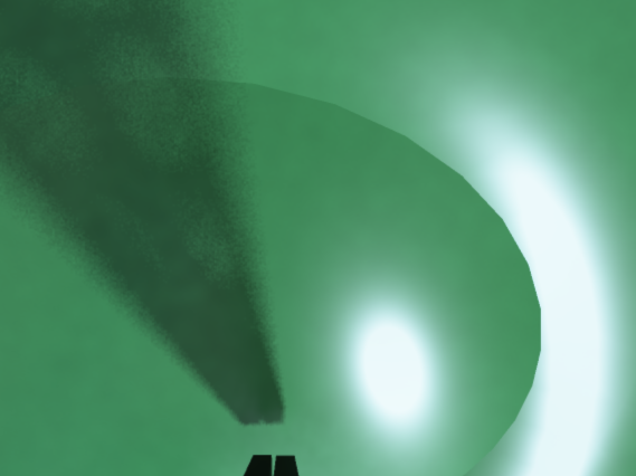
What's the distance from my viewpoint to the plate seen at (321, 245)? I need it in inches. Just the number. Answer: 3.7
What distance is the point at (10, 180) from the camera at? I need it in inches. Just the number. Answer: 3.4
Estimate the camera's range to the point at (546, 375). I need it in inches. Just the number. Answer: 4.6
